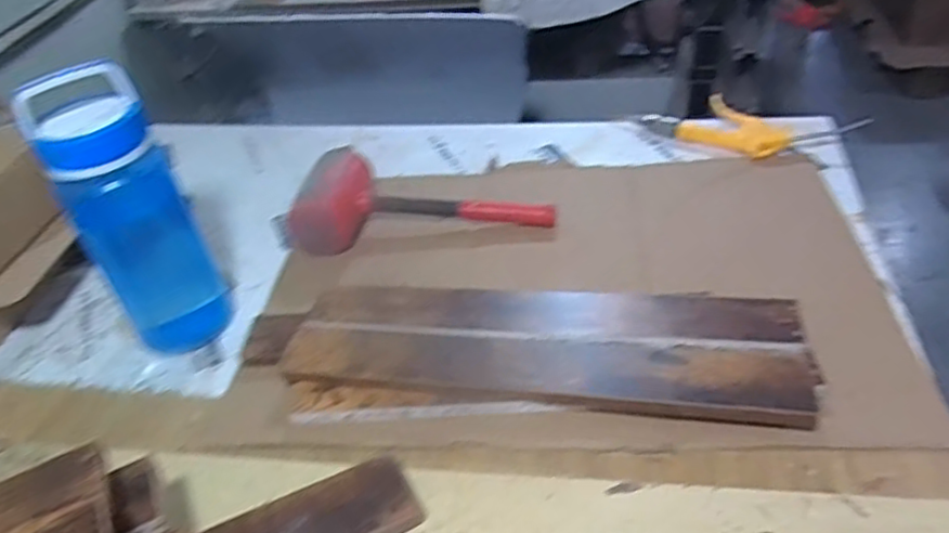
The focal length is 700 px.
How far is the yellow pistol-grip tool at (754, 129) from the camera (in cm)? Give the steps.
Edge pixels: (673, 134), (872, 120)
Physical size parallel to the image plane ≈ 25.8 cm
Apparent size = sqrt((872 - 673)^2 + (134 - 120)^2) = 199 px
Distance from the camera = focal length * physical size / apparent size = 700 * 25.8 / 199 = 90.8 cm
